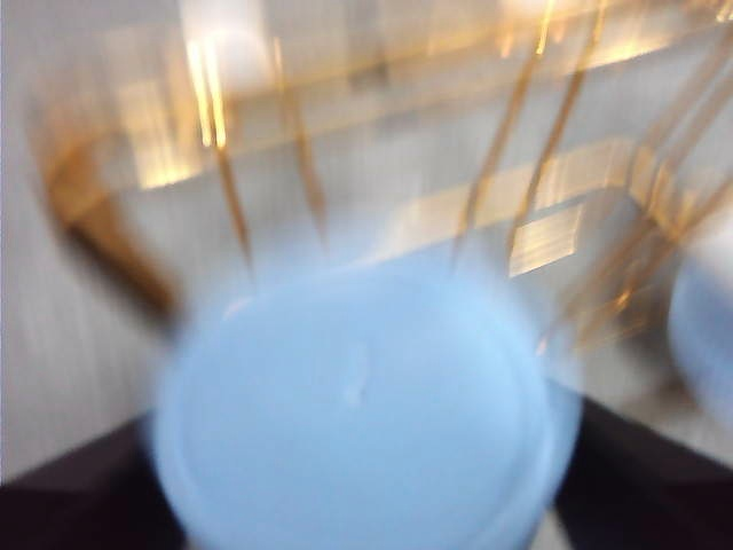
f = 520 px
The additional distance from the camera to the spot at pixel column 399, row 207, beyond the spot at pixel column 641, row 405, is 5.2 centimeters.
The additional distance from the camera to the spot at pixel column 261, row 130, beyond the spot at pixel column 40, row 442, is 8.9 centimeters.
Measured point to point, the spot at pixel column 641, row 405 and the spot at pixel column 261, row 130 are 24.3 centimeters apart.
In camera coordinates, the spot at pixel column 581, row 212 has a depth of 27.6 centimeters.
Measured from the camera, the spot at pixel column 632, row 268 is 25.9 centimeters away.
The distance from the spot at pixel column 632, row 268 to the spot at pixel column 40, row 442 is 28.0 centimeters.
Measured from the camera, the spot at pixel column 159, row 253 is 26.3 centimeters away.
